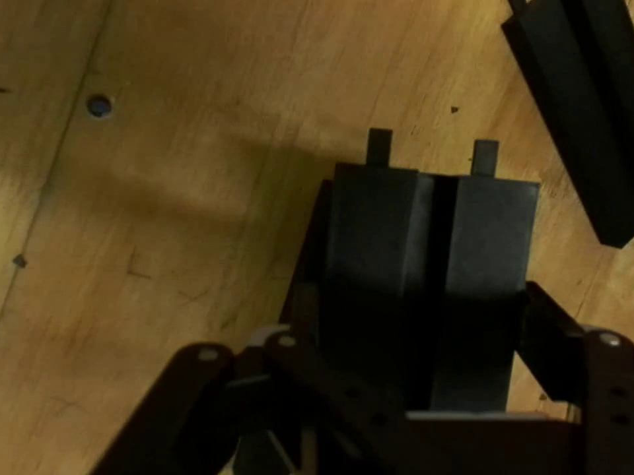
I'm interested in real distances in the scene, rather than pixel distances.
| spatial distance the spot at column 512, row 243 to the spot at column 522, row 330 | 1.1 in |
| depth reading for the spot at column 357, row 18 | 8.8 in |
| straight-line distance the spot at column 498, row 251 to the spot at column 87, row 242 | 6.4 in |
